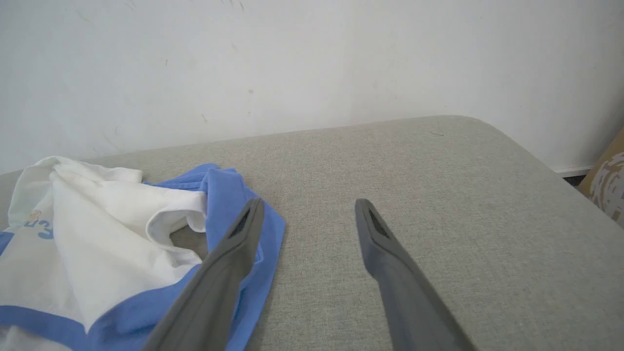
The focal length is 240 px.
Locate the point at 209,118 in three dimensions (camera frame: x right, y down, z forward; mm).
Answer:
(-237, -135, 571)

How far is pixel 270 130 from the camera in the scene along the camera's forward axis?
1.951ft

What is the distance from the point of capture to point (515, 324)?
0.165 meters

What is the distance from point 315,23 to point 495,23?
356 millimetres

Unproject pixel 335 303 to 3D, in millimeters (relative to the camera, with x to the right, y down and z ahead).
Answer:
(21, 103, 191)

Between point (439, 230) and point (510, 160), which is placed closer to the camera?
point (439, 230)

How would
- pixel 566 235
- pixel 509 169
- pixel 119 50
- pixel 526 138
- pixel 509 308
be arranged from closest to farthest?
pixel 509 308, pixel 566 235, pixel 509 169, pixel 119 50, pixel 526 138

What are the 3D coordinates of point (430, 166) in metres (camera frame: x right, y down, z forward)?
(0.162, -0.011, 0.319)

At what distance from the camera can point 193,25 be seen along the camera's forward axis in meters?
0.445

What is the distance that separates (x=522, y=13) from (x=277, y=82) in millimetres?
506

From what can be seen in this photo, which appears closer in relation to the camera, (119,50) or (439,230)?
(439,230)

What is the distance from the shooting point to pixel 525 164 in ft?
1.037

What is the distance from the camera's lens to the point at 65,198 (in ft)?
0.786

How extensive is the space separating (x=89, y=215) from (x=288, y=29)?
1.403 feet

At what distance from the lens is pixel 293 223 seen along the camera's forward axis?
0.844 feet

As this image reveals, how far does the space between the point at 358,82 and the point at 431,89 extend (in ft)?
0.564

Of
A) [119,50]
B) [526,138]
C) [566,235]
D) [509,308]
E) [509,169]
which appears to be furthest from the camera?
[526,138]

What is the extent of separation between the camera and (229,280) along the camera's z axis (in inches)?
2.96

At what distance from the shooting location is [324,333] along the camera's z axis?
0.578 feet

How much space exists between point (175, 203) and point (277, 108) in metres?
0.388

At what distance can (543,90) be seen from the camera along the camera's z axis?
0.542 meters

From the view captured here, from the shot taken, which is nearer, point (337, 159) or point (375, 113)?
point (337, 159)

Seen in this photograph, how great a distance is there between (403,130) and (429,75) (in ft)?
0.664
